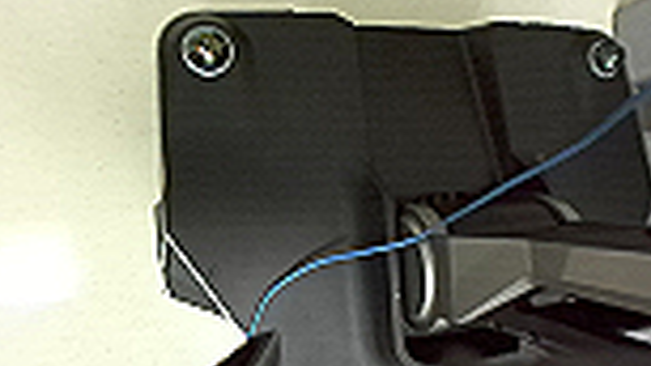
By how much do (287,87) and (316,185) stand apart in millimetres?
117

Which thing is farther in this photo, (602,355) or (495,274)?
(495,274)

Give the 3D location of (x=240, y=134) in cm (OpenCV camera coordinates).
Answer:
(-9.2, -5.3, 41.9)

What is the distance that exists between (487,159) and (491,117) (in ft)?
0.187

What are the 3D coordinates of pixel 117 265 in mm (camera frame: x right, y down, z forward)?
(-346, 138, 647)

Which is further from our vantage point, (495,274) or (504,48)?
(504,48)

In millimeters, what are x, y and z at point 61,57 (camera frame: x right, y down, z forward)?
(-442, -211, 654)

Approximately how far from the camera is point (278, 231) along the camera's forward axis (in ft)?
1.330

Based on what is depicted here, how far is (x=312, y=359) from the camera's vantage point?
0.386 metres

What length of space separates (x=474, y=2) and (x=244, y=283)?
30.76 inches

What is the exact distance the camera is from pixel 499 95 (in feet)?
1.636

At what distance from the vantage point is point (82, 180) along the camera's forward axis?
647 mm

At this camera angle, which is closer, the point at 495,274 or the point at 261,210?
the point at 495,274

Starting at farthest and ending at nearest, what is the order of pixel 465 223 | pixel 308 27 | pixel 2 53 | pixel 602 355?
pixel 2 53, pixel 308 27, pixel 465 223, pixel 602 355

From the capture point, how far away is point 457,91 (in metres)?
0.527

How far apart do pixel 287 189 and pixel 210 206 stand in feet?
0.266

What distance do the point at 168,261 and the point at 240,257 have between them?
0.236 feet

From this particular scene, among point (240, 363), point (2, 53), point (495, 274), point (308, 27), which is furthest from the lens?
point (2, 53)

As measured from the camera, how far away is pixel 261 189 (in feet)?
1.353

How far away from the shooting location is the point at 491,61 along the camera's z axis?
508 mm

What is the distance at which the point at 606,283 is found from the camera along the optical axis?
0.210m

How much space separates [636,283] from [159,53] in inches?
17.43

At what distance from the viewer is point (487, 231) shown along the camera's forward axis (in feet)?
1.139
